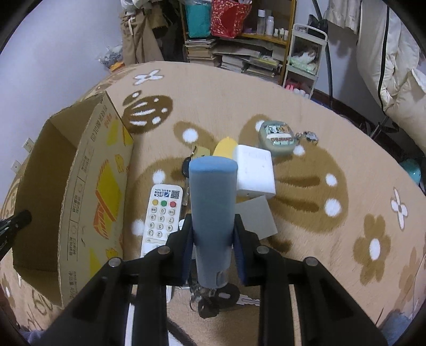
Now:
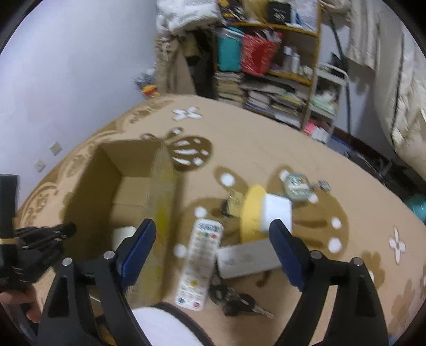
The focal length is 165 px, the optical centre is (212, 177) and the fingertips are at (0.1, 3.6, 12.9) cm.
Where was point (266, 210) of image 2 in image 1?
[239, 166]
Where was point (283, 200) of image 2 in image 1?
[261, 152]
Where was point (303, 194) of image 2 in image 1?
[286, 144]
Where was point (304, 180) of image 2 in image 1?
[285, 128]
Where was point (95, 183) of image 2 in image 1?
[45, 162]
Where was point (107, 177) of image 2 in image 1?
[59, 154]
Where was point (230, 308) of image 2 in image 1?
[205, 309]
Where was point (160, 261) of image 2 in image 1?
[112, 241]
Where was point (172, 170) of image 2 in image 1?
[121, 129]
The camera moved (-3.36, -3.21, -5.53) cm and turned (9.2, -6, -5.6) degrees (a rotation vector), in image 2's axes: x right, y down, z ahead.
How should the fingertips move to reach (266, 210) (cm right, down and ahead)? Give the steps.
In image 1: (239, 166)
Lens distortion: too large to triangulate
Depth by eye ≈ 24.3 cm
Right of the camera ≈ 8.5 cm
Down from the camera ≈ 5.3 cm
Offset = (right, down, depth) - fingertips = (8.5, 5.3, 24.3) - (0.1, 3.6, 12.9) = (8.4, 1.7, 11.4) cm
Is that point where the fingertips would close? no
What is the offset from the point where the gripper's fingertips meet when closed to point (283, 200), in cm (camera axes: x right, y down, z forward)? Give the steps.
In image 1: (261, 152)
Lens distortion: too large to triangulate
Depth by eye ≈ 25.7 cm
Right of the camera ≈ 12.1 cm
Down from the camera ≈ 3.9 cm
Offset = (right, down, depth) - fingertips = (12.1, 3.9, 25.7) - (0.1, 3.6, 12.9) = (12.0, 0.3, 12.8) cm
Is that point where the fingertips would close? no
